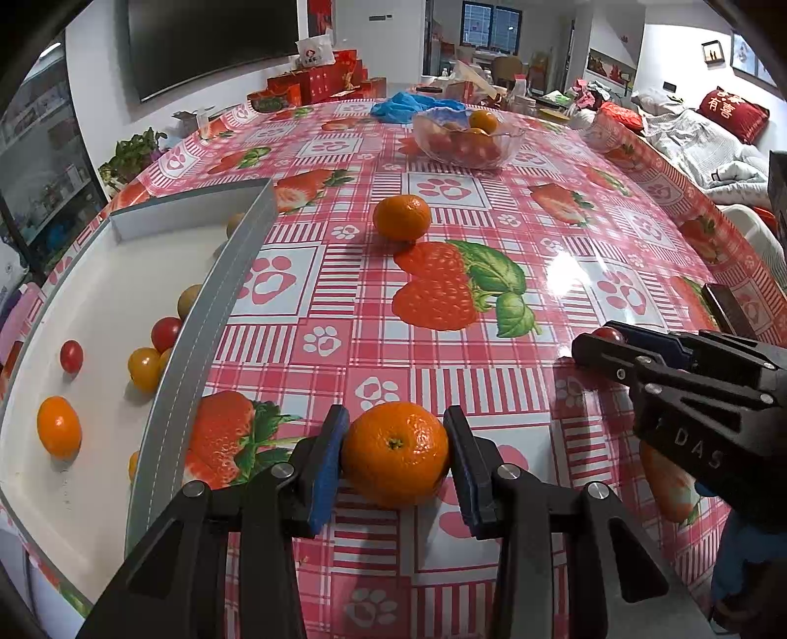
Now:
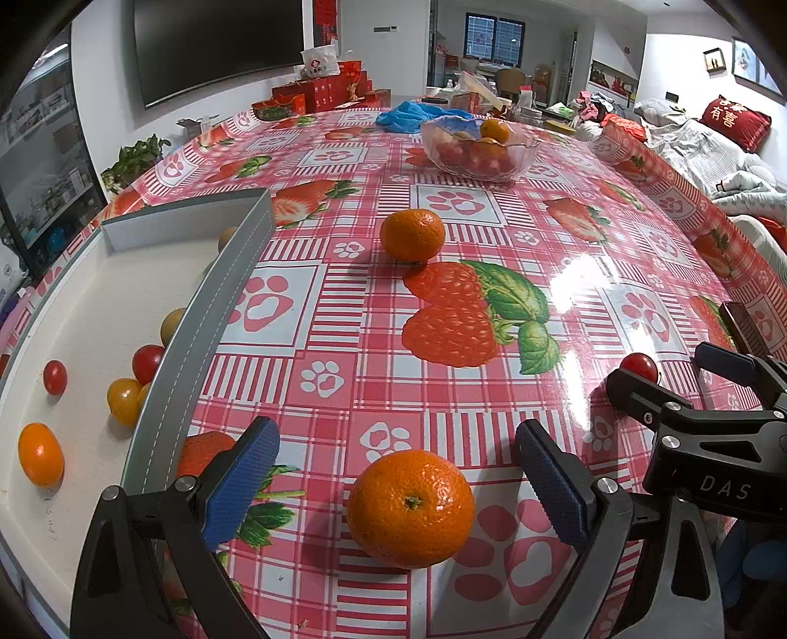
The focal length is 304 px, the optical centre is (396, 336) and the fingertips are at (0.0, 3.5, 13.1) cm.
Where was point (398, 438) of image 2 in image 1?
[388, 390]
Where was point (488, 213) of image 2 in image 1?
[474, 197]
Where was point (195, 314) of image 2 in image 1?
[208, 292]
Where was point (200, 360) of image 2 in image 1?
[214, 330]
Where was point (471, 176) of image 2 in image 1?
[459, 164]
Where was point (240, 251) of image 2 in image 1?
[246, 236]
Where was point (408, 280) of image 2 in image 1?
[399, 258]
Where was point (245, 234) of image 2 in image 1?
[251, 221]
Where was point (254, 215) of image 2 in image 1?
[258, 204]
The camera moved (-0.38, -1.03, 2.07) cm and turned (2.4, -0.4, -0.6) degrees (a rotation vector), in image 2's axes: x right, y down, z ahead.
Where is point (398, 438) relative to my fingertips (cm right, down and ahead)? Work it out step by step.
Same point in image 1: (388, 390)
Lens distortion: too large to triangulate
Estimated depth ~ 11.6 cm
Right of the camera ~ 0.1 cm
Down from the camera ~ 4.1 cm
Offset = (right, down, depth) - fingertips = (0.1, 4.1, 11.6) - (0.0, 3.5, 13.1) = (0.1, 0.6, -1.5) cm
Between the fingers? yes
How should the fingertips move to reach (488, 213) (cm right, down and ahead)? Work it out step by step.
Same point in image 1: (474, 197)
Lens distortion: large, but it has little effect on this depth
Without the rotation = (474, 197) rotated by (-2.4, 0.4, 0.6) degrees = (476, 213)
Shift in x = 476 - 488 = -12 px
Pixels from centre = 476 - 396 = 80 px
Depth = (focal length * move right - pixels from centre * move ahead) / shift = (304 * (-0.38) - 80 * 2.07) / (-12) = (-115.52 - 165.6) / (-12) = -281.12 / (-12) = 23.4 cm
Right of the camera ~ 7.8 cm
Down from the camera ~ -10.5 cm
Offset = (right, down, depth) - fingertips = (7.8, -10.5, 23.4) - (0.0, 3.5, 13.1) = (7.8, -14.0, 10.3) cm
Between the fingers? no
